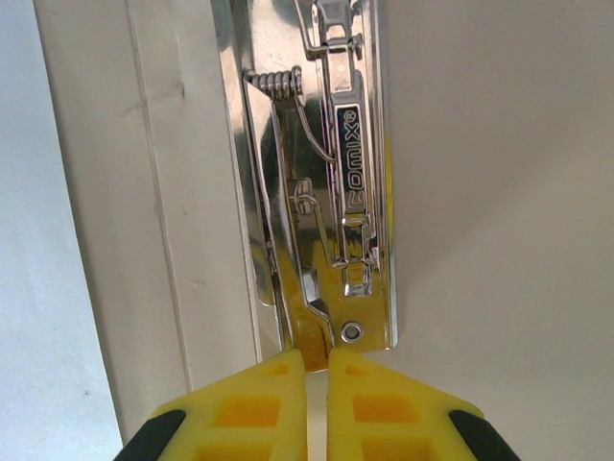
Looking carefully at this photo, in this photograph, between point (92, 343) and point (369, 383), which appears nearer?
point (369, 383)

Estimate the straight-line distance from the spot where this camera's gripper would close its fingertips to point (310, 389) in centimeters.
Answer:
0.7

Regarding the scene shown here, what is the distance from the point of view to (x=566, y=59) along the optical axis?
85 mm

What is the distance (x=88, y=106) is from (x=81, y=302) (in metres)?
0.049

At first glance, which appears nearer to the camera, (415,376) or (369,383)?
(369,383)

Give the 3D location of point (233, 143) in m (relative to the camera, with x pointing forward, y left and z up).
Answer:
(0.083, 0.017, 0.019)

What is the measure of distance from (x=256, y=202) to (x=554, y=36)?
3.02 inches

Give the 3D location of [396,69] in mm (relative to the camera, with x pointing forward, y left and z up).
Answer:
(85, -19, 37)

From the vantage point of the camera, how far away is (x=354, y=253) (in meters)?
0.087

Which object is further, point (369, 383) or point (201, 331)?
point (201, 331)

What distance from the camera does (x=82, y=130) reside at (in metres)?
0.088

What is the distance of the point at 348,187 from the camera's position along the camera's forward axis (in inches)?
3.26

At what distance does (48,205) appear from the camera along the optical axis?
0.091m

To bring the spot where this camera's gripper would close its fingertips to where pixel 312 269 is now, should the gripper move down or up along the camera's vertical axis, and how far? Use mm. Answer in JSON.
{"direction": "up", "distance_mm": 26}

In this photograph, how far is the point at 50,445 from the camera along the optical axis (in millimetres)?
103

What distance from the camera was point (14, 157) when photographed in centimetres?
8.9

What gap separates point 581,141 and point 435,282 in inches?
1.88

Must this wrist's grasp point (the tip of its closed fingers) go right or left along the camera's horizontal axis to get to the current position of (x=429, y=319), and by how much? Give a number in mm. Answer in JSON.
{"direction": "right", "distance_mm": 29}

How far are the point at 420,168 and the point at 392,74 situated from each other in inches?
0.88

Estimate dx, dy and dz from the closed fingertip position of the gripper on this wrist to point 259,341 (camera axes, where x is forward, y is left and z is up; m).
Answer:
(0.004, 0.015, 0.007)

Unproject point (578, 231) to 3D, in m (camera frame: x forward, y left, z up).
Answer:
(0.091, -0.065, 0.000)

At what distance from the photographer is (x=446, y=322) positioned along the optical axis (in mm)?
96

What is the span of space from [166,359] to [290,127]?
67 millimetres

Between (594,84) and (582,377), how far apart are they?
0.074 meters

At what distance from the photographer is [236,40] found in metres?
0.078
